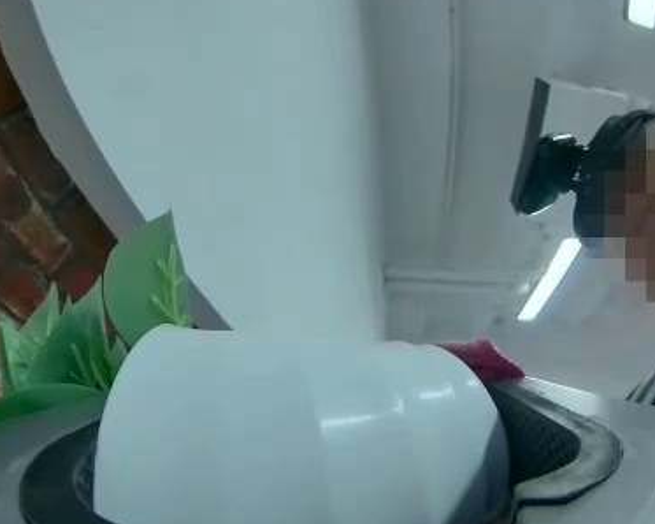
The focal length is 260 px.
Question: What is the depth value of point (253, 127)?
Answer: It's 39.1 cm away.

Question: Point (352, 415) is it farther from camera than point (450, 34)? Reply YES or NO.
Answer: NO

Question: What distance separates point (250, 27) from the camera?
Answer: I'd say 33.8 cm.

